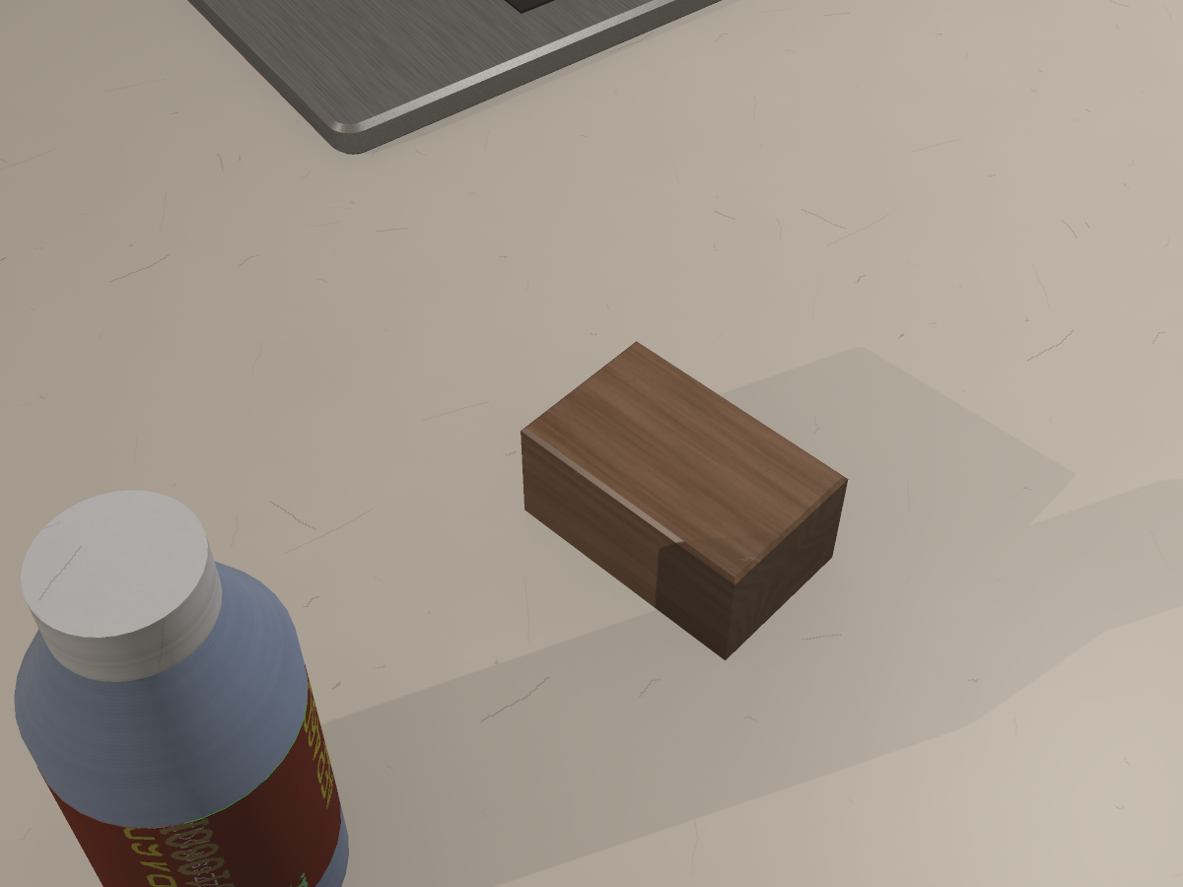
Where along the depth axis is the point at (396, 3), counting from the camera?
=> Estimated at 527 millimeters.
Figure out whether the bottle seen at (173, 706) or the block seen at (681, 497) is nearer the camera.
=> The bottle is nearer.
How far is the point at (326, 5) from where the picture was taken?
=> About 526 millimeters from the camera.
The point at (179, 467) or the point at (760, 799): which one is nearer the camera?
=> Going with the point at (760, 799).
